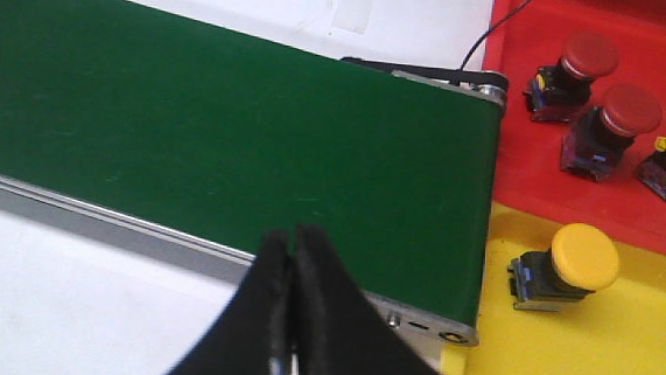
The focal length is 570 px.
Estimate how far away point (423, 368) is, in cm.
6.7
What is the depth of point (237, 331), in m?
0.076
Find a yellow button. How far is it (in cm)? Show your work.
Position in the image: (584, 255)
Edges: (552, 257), (617, 257)
Apparent size = 617 - 552 = 65 px
Actual size ≈ 3.6 cm
Depth = focal length × actual size / apparent size = 570 × 3.6 / 65 = 31.6 cm
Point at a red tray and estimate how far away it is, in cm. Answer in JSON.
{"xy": [615, 4], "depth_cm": 51.2}
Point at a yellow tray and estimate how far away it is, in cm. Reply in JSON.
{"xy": [594, 354], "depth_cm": 37.2}
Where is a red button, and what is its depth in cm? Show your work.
Position in the image: (631, 112)
Edges: (631, 85), (631, 136)
Apparent size = 136 - 85 = 51 px
Actual size ≈ 3.5 cm
Depth = focal length × actual size / apparent size = 570 × 3.5 / 51 = 39.1 cm
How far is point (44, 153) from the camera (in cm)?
34.5
